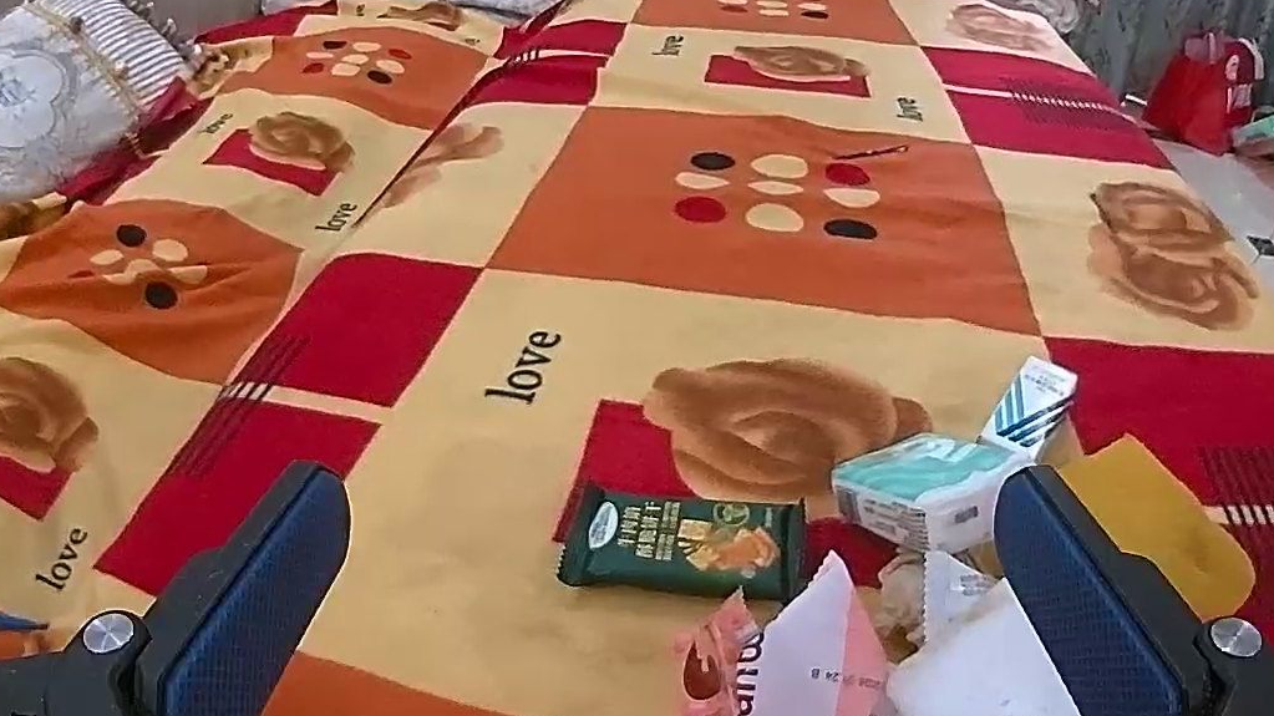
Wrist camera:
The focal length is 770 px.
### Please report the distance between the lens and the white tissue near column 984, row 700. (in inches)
~6.4 inches

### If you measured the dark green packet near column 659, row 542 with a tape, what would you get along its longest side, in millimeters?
~92 millimeters

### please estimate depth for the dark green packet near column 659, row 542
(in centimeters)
~28.4 centimeters

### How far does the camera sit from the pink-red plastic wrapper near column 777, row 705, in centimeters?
~18.3 centimeters

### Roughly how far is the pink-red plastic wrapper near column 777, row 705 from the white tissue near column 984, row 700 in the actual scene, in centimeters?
~5.6 centimeters

